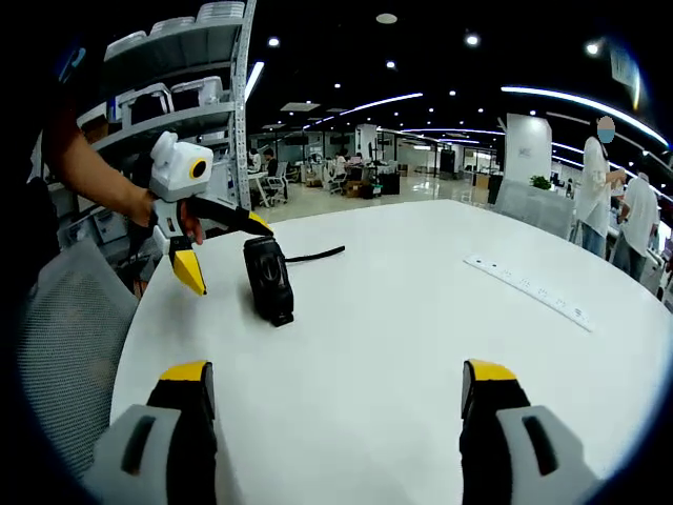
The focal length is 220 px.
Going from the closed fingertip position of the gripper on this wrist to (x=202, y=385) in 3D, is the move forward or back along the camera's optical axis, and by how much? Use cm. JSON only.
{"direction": "back", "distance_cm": 6.5}

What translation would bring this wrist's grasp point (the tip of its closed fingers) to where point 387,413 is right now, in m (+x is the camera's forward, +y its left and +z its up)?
(0.021, -0.034, -0.063)

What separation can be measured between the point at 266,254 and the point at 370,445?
0.216 metres

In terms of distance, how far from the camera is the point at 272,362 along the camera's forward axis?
0.197 meters

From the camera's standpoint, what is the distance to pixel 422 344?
215 mm

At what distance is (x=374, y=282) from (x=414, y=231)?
0.886 feet

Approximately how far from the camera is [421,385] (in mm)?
169

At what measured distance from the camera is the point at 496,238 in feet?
1.667

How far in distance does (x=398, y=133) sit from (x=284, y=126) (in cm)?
325.0

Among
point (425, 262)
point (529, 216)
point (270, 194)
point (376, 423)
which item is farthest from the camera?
point (270, 194)

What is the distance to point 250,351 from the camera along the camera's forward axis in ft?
0.683

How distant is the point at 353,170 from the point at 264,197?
2.206 meters

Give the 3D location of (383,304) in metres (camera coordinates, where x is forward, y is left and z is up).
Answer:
(0.281, -0.055, -0.058)

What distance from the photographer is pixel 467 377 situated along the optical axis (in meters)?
0.074

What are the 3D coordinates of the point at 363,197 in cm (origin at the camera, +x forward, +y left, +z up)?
(480.6, -50.7, 140.3)

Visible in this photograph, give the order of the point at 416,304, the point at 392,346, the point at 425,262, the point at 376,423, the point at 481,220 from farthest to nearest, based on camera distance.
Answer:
the point at 481,220 → the point at 425,262 → the point at 416,304 → the point at 392,346 → the point at 376,423

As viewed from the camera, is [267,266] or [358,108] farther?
[358,108]

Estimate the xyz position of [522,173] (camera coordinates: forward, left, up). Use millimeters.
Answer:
(3603, -4251, 2041)

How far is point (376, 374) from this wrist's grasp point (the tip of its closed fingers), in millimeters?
80

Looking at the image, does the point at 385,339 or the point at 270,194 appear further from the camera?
the point at 270,194

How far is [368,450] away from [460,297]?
242mm

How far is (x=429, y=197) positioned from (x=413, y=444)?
4848 mm

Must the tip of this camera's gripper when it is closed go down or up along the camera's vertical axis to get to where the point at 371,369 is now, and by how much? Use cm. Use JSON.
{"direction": "down", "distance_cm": 4.2}

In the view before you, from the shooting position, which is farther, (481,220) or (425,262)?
(481,220)

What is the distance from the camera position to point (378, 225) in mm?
585

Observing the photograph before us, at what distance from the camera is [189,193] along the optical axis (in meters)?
0.227

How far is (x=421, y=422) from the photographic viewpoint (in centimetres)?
13.5
